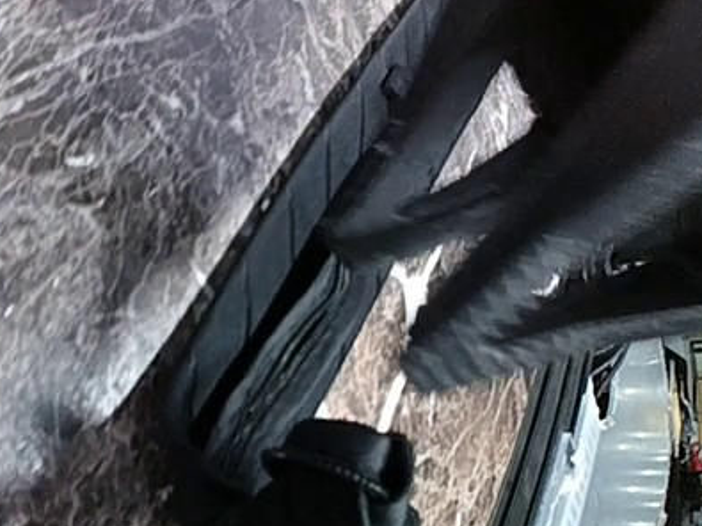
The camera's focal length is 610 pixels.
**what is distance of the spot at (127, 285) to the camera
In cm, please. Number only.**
12.1

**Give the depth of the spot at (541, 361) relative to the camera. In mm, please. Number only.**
106

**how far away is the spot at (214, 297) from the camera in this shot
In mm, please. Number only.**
140

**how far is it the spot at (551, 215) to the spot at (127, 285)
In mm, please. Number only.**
84

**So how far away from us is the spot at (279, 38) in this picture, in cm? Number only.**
17.5

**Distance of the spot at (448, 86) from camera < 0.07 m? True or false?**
False

